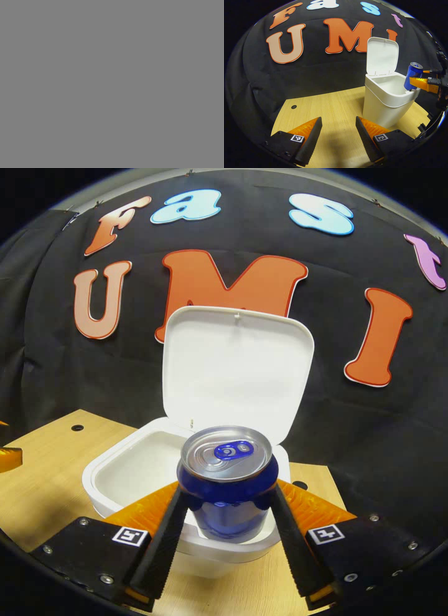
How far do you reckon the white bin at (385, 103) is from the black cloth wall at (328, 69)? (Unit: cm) 44.1 cm
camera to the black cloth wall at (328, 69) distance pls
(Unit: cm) 53.4 cm
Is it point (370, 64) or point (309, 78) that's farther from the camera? Point (309, 78)
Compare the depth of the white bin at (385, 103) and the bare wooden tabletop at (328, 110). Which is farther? The bare wooden tabletop
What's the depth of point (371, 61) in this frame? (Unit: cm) 28.2 cm
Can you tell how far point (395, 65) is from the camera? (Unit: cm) 29.1 cm
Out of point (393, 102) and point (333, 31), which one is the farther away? Point (333, 31)
